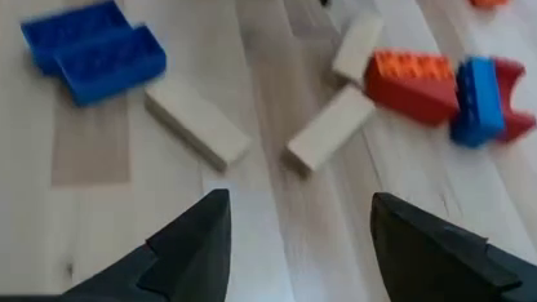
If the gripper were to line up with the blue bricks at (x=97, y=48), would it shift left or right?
left
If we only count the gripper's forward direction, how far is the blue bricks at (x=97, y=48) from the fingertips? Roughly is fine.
0.18 metres
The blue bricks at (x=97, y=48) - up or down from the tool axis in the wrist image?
up
